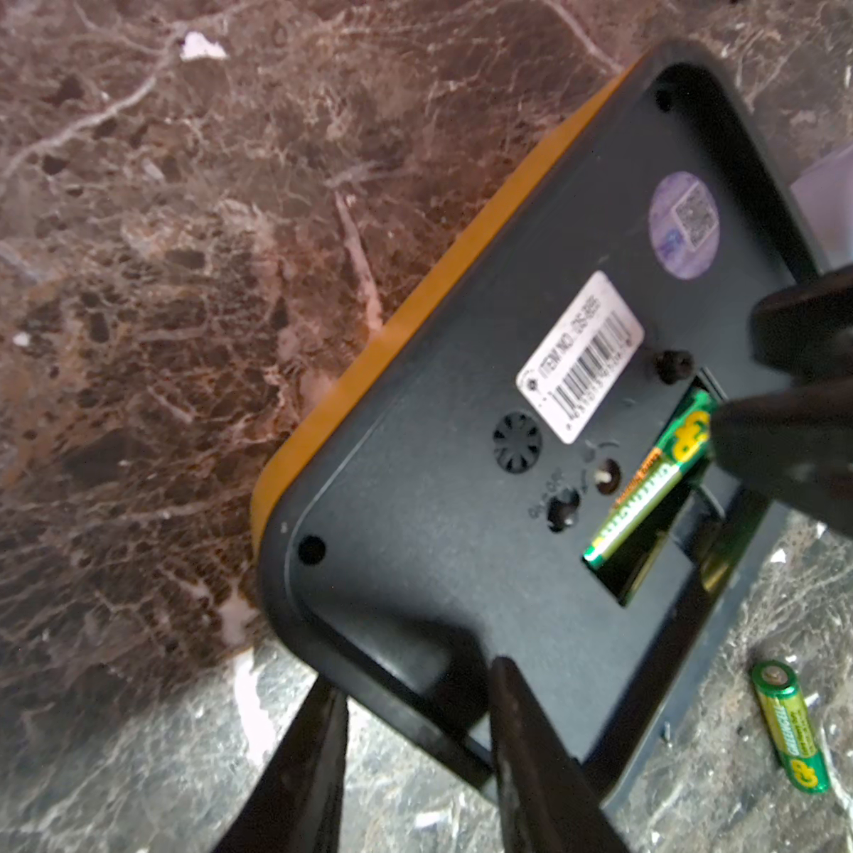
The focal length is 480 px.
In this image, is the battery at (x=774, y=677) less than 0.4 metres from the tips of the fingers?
yes
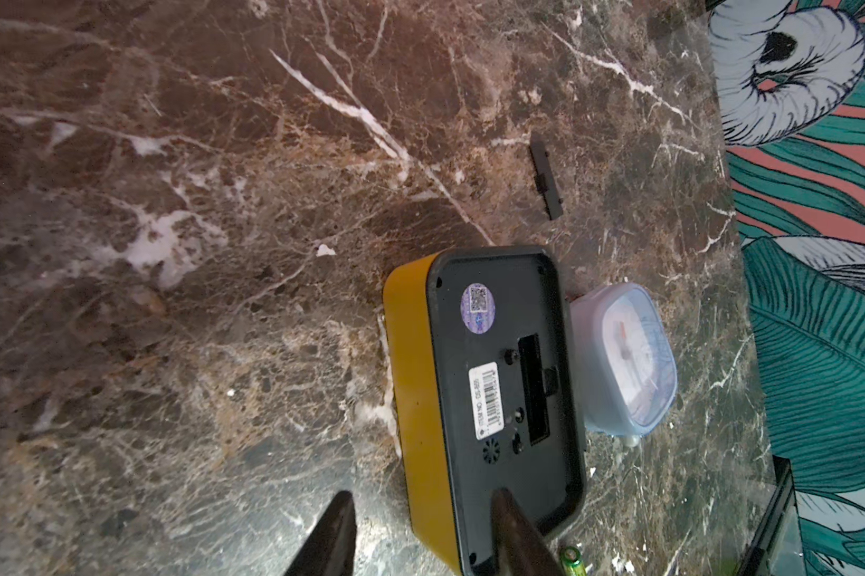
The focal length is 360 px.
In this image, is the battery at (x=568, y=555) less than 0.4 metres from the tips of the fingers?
yes
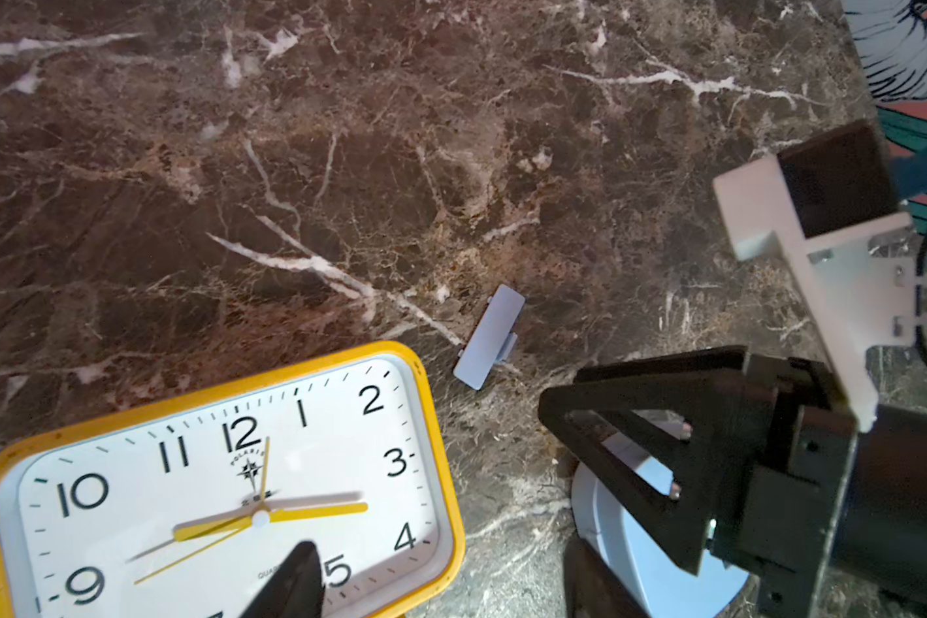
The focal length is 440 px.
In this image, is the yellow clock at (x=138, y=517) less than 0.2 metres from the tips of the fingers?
yes
